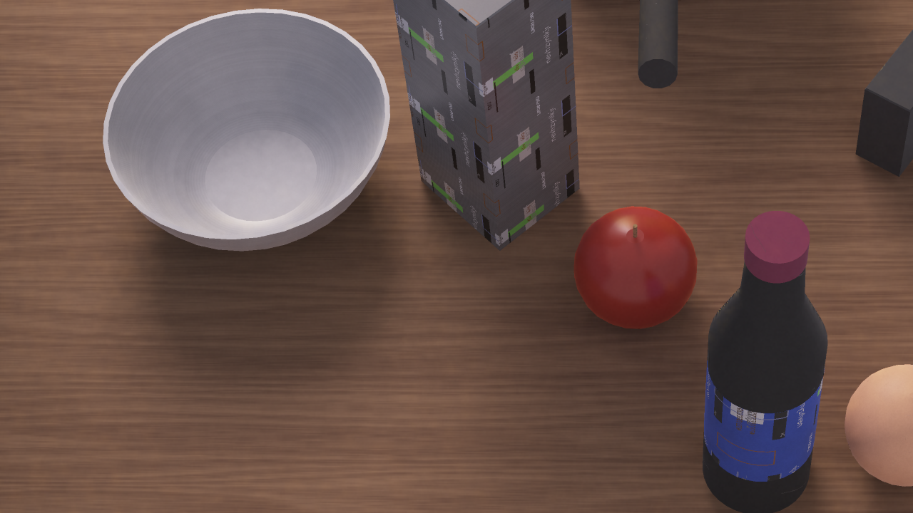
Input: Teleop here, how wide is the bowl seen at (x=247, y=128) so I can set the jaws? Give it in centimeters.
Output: 17.2
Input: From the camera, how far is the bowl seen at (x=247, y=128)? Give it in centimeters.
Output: 131.7
